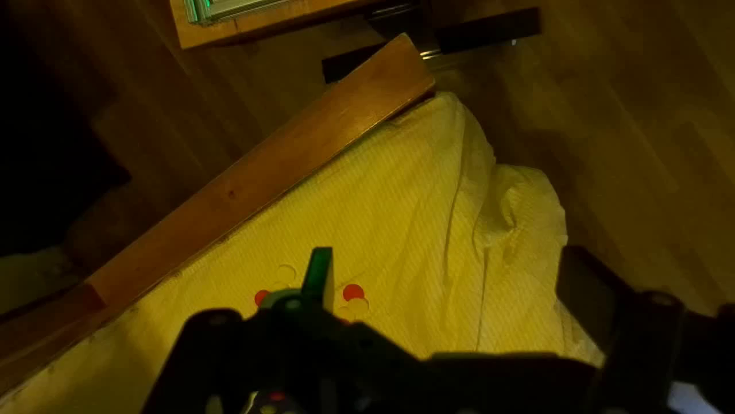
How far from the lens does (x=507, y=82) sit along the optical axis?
4.336 feet

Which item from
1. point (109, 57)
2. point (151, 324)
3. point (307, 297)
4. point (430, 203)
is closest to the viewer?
point (307, 297)

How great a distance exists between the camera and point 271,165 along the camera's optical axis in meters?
0.558

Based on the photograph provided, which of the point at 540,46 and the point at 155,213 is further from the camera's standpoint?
the point at 155,213

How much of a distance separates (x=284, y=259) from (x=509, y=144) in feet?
3.111

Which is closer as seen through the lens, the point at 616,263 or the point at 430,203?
the point at 430,203

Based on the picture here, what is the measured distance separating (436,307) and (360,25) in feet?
3.592

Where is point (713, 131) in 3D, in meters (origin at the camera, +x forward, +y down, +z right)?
(1.211, -0.224, 0.984)

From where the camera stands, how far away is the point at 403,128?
2.056 feet

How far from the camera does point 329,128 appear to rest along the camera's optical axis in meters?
0.538

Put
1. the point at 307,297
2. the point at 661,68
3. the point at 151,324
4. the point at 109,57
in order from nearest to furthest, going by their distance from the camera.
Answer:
the point at 307,297 < the point at 151,324 < the point at 661,68 < the point at 109,57

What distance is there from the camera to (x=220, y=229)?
0.588 metres

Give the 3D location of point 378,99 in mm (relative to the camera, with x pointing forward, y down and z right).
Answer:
(519, -136, 9)

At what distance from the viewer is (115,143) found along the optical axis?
1.701 m

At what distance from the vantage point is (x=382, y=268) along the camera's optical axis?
2.052ft

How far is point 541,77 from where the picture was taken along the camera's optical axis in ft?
4.249

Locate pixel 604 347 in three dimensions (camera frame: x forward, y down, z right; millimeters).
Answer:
(130, 42, 72)

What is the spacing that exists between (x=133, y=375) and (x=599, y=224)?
1313mm

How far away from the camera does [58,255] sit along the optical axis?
1.842 metres

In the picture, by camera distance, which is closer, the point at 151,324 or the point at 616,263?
the point at 151,324

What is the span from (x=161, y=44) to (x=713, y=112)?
182.6 cm

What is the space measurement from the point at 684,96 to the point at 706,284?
578mm

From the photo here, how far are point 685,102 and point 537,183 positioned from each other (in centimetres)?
86.5
